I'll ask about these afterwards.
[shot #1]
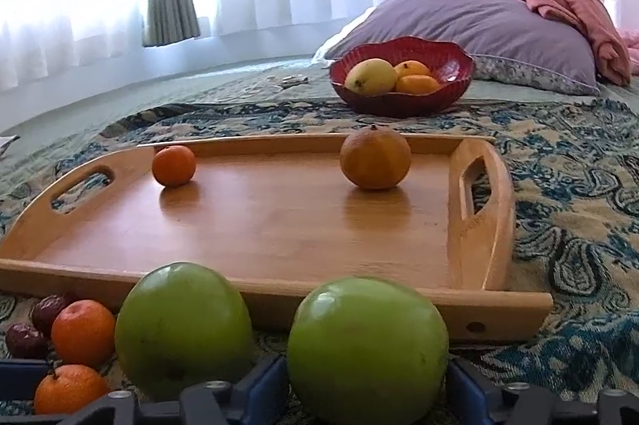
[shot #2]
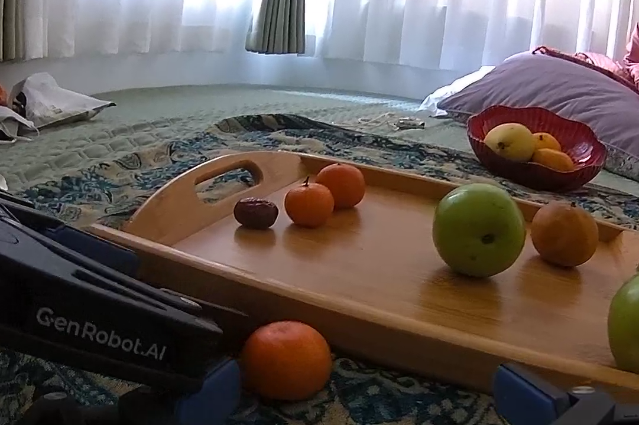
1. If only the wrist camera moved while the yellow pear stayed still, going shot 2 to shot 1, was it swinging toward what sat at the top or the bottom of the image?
the bottom
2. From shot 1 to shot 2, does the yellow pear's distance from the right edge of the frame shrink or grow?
shrink
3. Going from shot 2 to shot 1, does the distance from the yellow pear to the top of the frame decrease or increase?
decrease
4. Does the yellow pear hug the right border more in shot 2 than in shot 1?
yes
